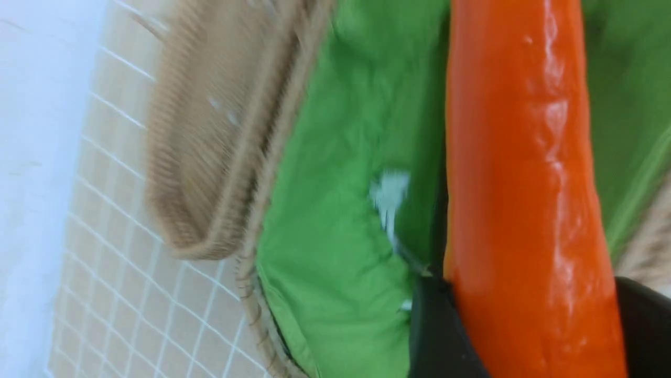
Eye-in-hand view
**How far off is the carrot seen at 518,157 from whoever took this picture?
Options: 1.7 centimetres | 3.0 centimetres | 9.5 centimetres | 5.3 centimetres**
9.5 centimetres

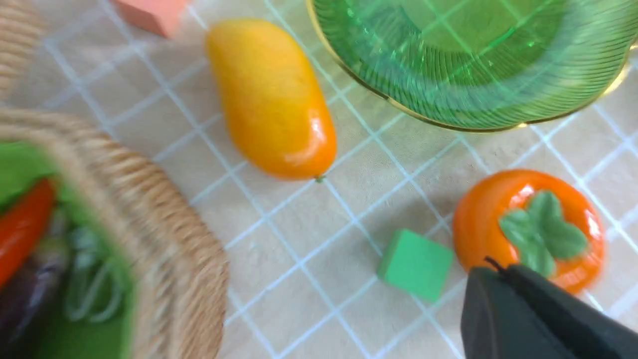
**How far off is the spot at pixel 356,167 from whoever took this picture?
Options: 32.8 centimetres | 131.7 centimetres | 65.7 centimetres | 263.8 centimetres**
32.8 centimetres

